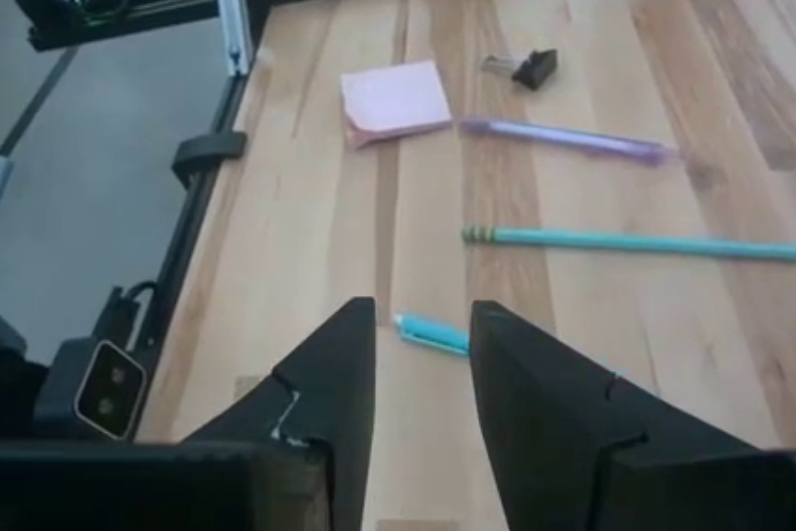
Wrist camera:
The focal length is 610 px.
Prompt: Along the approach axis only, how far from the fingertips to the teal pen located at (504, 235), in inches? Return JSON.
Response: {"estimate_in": 9.3}

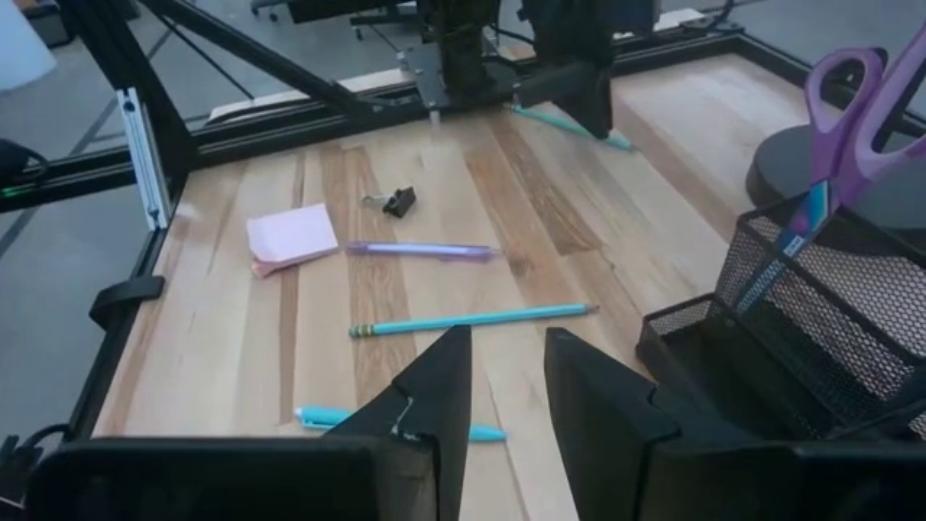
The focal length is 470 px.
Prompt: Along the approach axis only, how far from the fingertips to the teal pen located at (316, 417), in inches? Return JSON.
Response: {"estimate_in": 6.0}

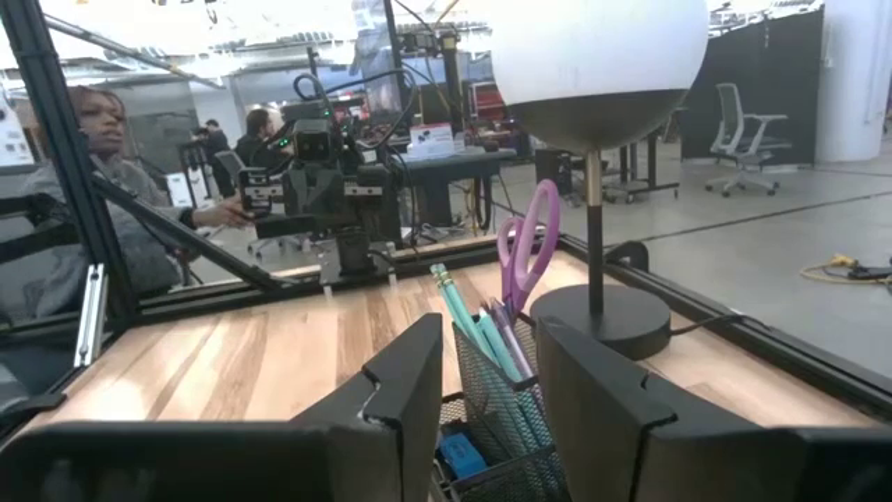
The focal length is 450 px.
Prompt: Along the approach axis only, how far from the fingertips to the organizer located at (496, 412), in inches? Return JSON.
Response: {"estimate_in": 5.9}

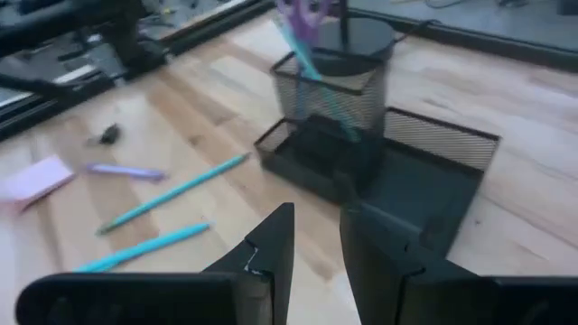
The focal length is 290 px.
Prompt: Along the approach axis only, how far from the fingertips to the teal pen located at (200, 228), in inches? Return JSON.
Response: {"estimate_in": 6.0}

